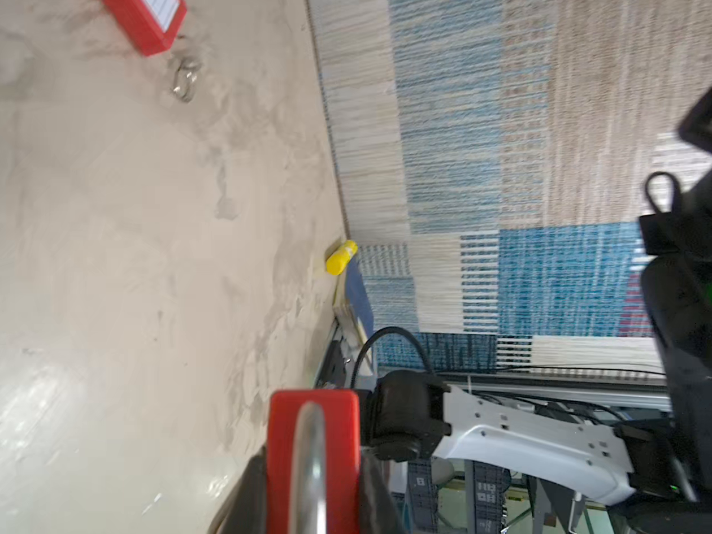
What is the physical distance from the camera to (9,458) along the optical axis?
140 millimetres

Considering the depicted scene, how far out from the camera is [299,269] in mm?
443

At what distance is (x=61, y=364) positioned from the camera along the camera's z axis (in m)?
0.162

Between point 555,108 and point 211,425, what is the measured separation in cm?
57.2

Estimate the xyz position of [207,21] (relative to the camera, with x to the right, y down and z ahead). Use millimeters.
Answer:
(-115, -177, 280)

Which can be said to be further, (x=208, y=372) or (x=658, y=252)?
(x=658, y=252)

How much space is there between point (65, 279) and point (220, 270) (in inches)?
4.91

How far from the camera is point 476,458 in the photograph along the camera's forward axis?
436 mm

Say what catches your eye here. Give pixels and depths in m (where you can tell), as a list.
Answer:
- key ring (185, 77)
- padlock (312, 450): 0.076 m

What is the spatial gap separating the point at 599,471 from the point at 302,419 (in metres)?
0.448

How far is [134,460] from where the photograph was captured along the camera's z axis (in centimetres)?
20.1

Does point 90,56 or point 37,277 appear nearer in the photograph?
point 37,277

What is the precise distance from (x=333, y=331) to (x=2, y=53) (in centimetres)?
47.1

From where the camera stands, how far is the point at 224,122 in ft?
0.977

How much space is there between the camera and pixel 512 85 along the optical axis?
1.810ft

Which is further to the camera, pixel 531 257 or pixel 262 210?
pixel 531 257

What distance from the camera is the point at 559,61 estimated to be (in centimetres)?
52.8

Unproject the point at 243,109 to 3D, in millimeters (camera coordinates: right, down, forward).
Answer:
(-101, -132, 329)
